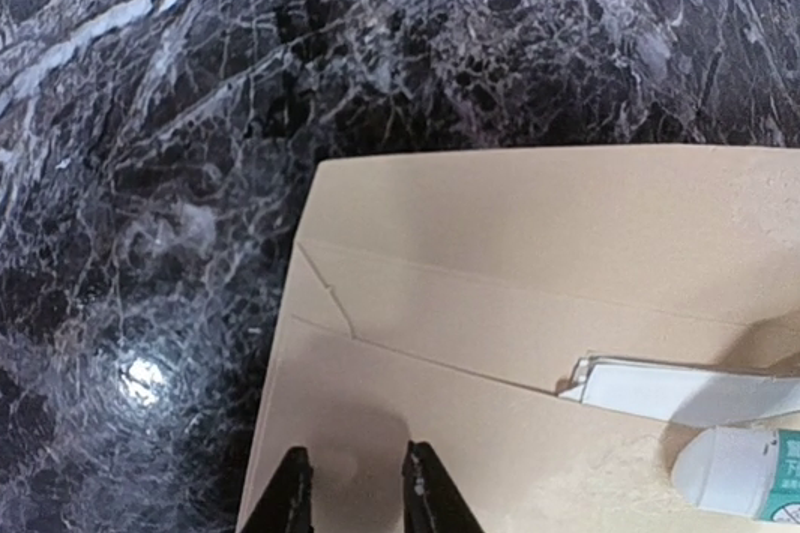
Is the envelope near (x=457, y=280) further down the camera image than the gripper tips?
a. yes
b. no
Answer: b
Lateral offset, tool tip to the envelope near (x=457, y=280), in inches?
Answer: 0.7 in to the right
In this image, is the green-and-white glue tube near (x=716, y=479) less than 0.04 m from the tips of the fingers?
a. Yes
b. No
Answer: b
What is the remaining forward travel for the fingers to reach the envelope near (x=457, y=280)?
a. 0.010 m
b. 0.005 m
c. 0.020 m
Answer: c
